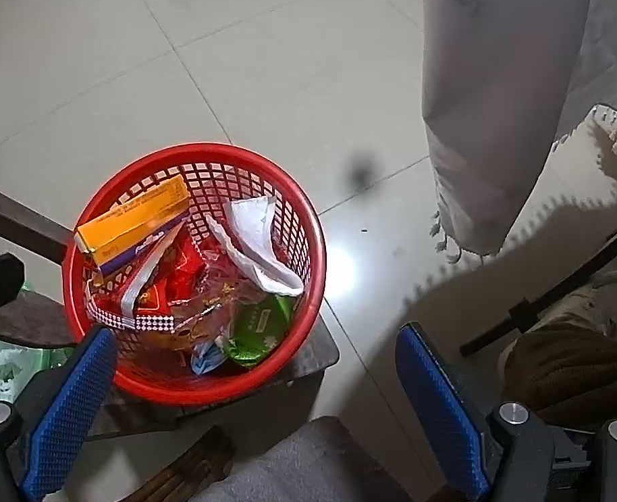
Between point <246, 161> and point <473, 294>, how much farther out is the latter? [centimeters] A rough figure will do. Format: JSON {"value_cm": 44}
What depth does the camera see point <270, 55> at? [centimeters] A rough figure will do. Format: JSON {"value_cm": 98}
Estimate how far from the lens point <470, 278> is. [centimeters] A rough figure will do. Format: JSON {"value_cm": 79}
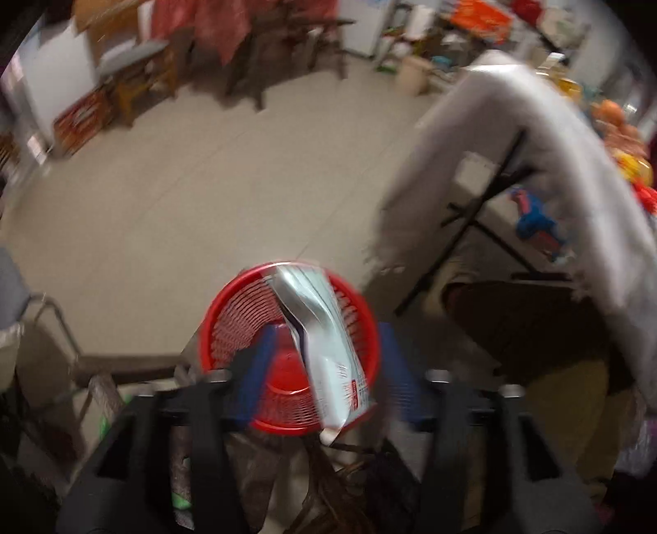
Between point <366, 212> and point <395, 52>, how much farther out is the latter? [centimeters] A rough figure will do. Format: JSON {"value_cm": 60}
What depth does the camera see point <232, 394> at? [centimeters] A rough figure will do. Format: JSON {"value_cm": 7}
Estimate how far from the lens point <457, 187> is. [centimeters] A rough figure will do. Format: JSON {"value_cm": 115}
